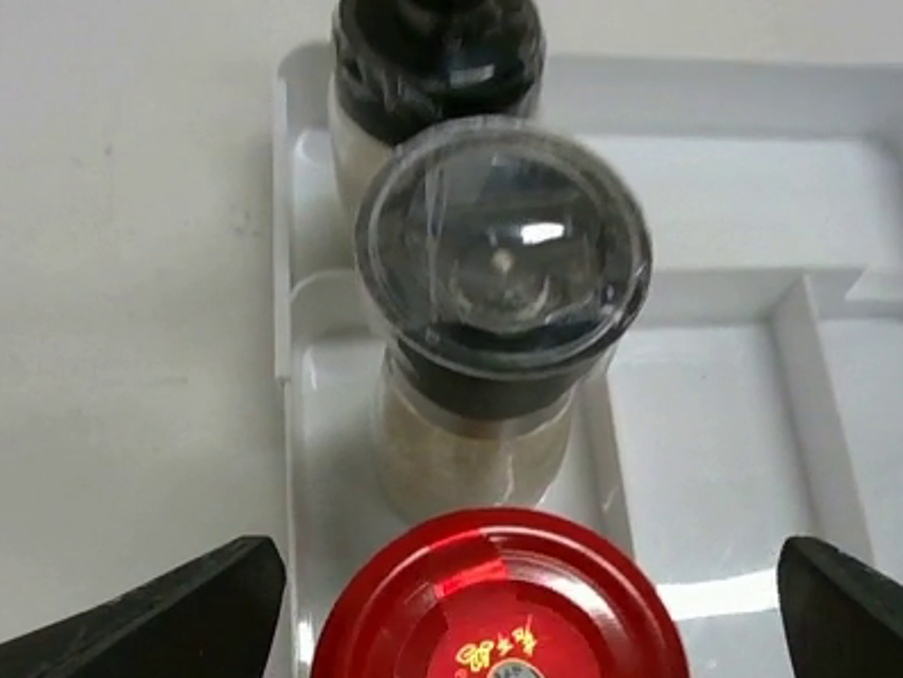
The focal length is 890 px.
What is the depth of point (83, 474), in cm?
28.8
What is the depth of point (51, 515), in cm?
28.2
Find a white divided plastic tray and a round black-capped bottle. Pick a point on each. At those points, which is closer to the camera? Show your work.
White divided plastic tray: pixel (826, 374), depth: about 31.7 cm
Round black-capped bottle: pixel (437, 26), depth: about 22.6 cm
Comparison: 22.6 < 31.7
Closer to the camera: round black-capped bottle
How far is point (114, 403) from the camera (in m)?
0.298
